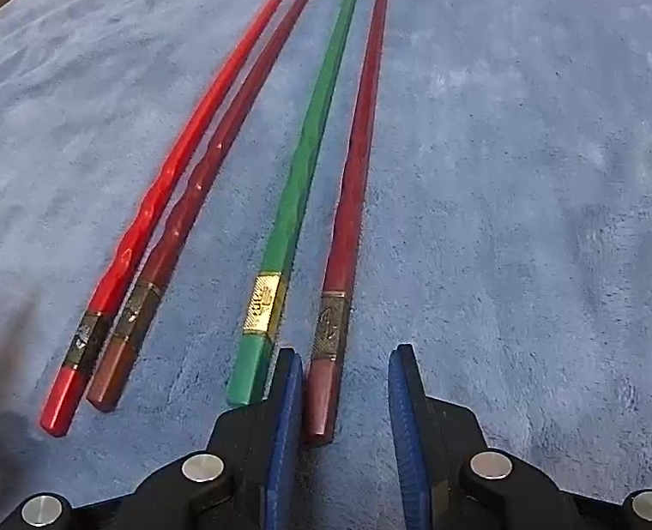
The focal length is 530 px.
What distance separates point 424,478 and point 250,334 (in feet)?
0.230

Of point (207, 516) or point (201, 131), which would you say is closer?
point (207, 516)

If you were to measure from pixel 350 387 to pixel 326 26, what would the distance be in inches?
6.59

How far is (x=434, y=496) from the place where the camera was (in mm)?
77

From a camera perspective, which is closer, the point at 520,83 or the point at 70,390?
the point at 70,390

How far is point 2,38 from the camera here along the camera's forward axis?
310mm

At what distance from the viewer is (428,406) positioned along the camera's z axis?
0.323 feet

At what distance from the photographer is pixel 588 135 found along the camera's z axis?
0.535ft

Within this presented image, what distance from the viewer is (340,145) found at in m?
0.180

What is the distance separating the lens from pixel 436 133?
0.574ft

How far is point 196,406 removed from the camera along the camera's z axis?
135 millimetres

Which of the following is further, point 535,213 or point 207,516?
point 535,213

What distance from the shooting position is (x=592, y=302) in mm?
131

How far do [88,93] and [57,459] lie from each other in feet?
0.576

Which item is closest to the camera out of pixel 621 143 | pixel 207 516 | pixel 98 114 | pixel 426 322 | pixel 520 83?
pixel 207 516

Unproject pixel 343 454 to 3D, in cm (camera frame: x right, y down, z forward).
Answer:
(0.4, 4.6, 12.2)

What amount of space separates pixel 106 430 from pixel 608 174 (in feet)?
0.560

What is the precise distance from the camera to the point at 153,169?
0.190 m

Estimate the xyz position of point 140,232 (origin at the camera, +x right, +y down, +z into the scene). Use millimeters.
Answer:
(-62, -10, 169)

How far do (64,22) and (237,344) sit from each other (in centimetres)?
27.4

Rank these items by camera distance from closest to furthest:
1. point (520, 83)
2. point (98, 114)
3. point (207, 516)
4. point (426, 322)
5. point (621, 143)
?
1. point (207, 516)
2. point (426, 322)
3. point (621, 143)
4. point (520, 83)
5. point (98, 114)

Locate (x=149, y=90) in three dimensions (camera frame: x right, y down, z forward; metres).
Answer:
(-0.080, -0.077, 0.221)

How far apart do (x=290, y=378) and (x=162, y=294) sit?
63 millimetres
